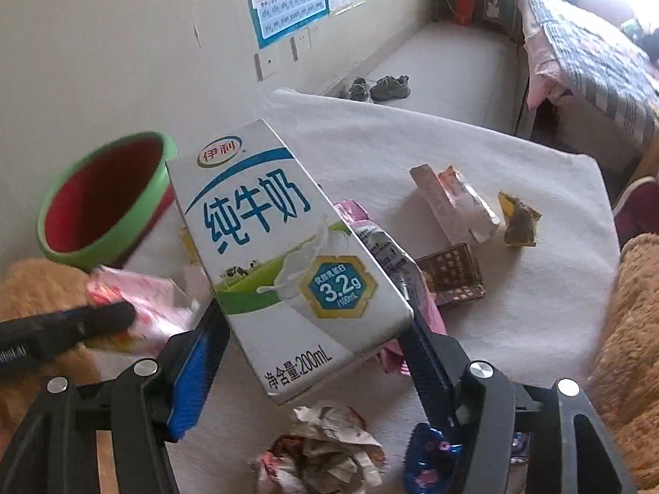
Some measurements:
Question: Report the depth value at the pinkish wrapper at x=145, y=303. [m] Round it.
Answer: It's roughly 0.19 metres from the lens.

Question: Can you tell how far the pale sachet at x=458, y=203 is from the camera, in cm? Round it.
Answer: The depth is 28 centimetres.

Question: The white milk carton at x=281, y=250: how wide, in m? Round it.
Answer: Around 0.05 metres across.

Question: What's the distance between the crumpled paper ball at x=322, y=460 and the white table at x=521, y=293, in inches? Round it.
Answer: I get 9 inches.

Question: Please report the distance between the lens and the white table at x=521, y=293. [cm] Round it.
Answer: Roughly 25 centimetres.

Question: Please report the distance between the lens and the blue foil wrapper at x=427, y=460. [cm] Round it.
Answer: Roughly 16 centimetres.

